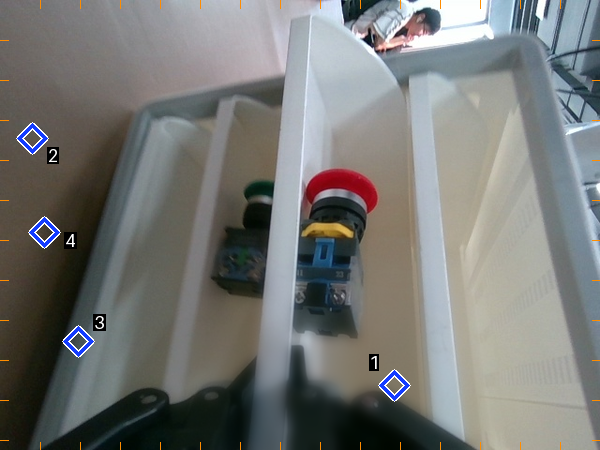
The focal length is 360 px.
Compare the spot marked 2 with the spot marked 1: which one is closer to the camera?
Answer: The spot marked 2
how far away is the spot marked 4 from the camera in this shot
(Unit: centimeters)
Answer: Approx. 22cm
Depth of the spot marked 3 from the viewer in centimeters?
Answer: Approx. 22cm
